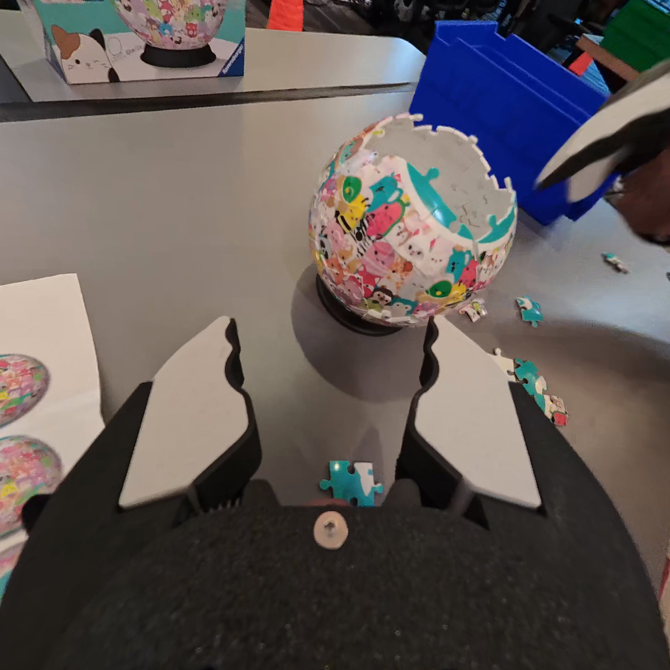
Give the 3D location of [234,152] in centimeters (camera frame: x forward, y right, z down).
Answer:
(28.6, -10.3, -18.6)

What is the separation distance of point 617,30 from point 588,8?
4.690 m

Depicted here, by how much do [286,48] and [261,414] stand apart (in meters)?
0.546

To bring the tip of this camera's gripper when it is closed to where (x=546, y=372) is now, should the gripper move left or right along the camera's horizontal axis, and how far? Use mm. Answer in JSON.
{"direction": "right", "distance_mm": 202}

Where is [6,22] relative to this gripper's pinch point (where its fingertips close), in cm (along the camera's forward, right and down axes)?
(13.6, -32.5, -30.1)

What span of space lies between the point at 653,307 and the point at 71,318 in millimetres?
623

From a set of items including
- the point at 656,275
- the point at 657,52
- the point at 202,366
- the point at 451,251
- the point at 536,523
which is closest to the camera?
the point at 536,523

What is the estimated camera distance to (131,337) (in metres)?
0.178

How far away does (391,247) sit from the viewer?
13.8 cm

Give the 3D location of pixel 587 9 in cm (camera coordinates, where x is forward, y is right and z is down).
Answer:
(367.5, 330.0, -424.9)

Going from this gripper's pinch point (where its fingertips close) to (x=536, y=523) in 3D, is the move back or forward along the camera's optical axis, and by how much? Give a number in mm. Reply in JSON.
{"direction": "back", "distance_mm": 89}

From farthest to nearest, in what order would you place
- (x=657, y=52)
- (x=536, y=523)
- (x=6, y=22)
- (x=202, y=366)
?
(x=657, y=52) → (x=6, y=22) → (x=202, y=366) → (x=536, y=523)

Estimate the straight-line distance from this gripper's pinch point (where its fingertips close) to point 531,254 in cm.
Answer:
33.8

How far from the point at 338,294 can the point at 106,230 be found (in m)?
0.181

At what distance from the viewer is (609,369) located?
11.58 inches

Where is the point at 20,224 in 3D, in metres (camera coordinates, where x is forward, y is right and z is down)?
(0.191, -0.214, -0.075)

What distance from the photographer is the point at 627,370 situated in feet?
0.989

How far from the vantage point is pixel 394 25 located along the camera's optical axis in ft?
8.275

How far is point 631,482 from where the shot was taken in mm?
235

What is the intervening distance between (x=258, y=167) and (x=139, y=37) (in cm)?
16.1

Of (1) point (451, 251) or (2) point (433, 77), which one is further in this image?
(2) point (433, 77)

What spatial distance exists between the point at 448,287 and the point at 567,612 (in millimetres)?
129

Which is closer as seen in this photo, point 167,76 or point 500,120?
point 167,76

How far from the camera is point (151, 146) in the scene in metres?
0.258

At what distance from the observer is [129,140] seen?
10.00 inches

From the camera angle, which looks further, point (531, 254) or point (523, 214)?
point (523, 214)

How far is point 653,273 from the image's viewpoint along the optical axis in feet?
1.390
